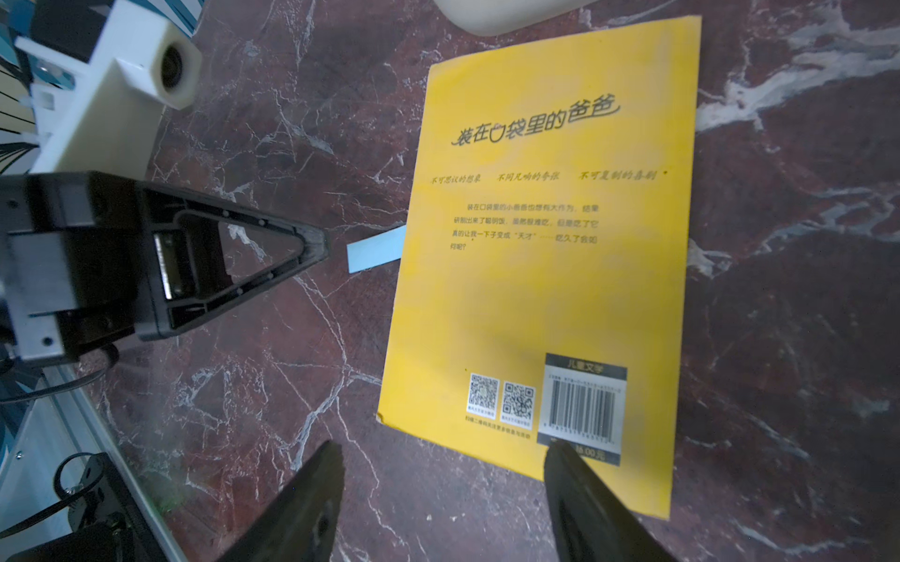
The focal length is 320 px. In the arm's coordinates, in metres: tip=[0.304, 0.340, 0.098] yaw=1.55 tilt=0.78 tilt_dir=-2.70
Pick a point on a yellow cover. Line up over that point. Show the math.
Yellow cover: pixel (536, 342)
Where the gripper would land: (499, 417)
Gap right in the picture ≈ 0.019 m
Gap up in the picture ≈ 0.033 m
Picture right, in the arm's axes = (cos(yaw), sin(yaw)) = (cos(1.55), sin(1.55)) = (0.021, 1.000)
Picture up, in the arm's axes = (-sin(yaw), cos(yaw)) = (-1.000, 0.021)
Move = gap right * picture right + gap up * picture up = 0.019 * (0.021, 1.000) + 0.033 * (-1.000, 0.021) = (-0.033, 0.020) m
New position = tip + move = (0.304, 0.340) + (-0.033, 0.020) = (0.271, 0.360) m
Distance to move = sqrt((-0.033)^2 + 0.020^2) = 0.039 m
Lined up to begin with (within 0.02 m)? 0.039 >= 0.02, so no
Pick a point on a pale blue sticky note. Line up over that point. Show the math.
Pale blue sticky note: pixel (376, 250)
Where the gripper would land: (499, 417)
Gap right in the picture ≈ -0.089 m
Gap up in the picture ≈ 0.094 m
Picture right, in the arm's axes = (cos(yaw), sin(yaw)) = (cos(1.55), sin(1.55)) = (0.021, 1.000)
Picture up, in the arm's axes = (-sin(yaw), cos(yaw)) = (-1.000, 0.021)
Move = gap right * picture right + gap up * picture up = -0.089 * (0.021, 1.000) + 0.094 * (-1.000, 0.021) = (-0.096, -0.087) m
New position = tip + move = (0.304, 0.340) + (-0.096, -0.087) = (0.208, 0.253) m
Distance to move = sqrt((-0.096)^2 + (-0.087)^2) = 0.130 m
Lined up to begin with (within 0.02 m)? 0.130 >= 0.02, so no
